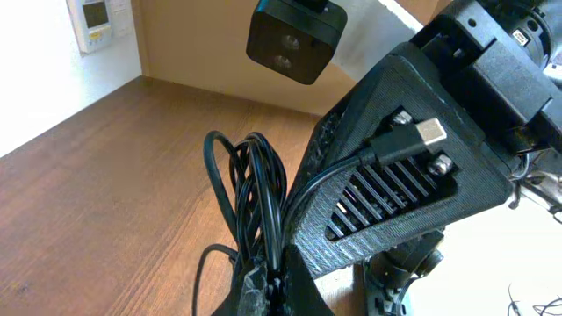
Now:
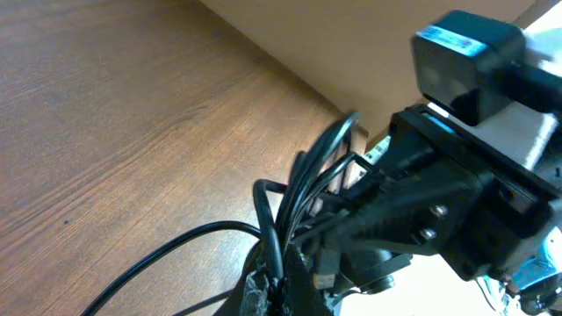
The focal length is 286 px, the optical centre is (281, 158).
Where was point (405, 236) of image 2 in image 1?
moved
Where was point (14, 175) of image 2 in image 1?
[89, 290]
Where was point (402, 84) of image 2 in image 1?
hidden
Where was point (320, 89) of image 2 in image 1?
[312, 110]
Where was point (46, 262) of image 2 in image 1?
out of view
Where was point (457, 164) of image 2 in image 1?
moved
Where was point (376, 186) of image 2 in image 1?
moved
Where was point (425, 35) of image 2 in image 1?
moved
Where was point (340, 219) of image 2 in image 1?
moved
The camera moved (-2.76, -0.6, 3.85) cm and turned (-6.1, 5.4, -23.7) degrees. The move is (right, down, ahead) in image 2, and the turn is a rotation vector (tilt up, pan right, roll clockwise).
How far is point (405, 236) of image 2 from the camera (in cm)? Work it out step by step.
Match in image 1: it moved, so can't triangulate
Depth by eye ≈ 16.4 cm
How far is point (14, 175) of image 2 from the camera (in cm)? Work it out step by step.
Match in image 1: (89, 290)
Lens distortion: small
Corrected for the turn = (89, 290) rotated by (6.1, -5.4, 23.7) degrees = (20, 168)
Shift in y = 168 − 175 = -7 px, too small to triangulate
Depth by eye ≈ 34.2 cm
